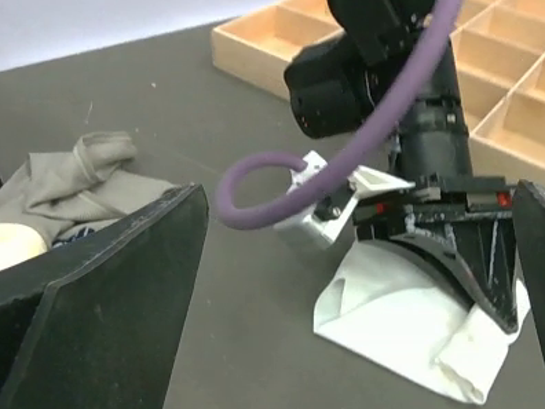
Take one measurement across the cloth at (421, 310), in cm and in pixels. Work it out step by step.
Physical span: about 13.1 cm
Endpoints: (338, 270), (506, 351)
Span in pixels = sqrt((506 - 338)^2 + (351 - 270)^2) = 187 px
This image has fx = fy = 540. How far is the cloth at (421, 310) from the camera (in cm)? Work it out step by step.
Depth = focal length * physical span / span in pixels = 540 * 13.1 / 187 = 37.8 cm
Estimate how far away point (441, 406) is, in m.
0.331
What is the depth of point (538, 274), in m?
0.126
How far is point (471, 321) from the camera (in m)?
0.358
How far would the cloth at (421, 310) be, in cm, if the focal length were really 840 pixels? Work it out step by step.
Depth = focal length * physical span / span in pixels = 840 * 13.1 / 187 = 58.8 cm
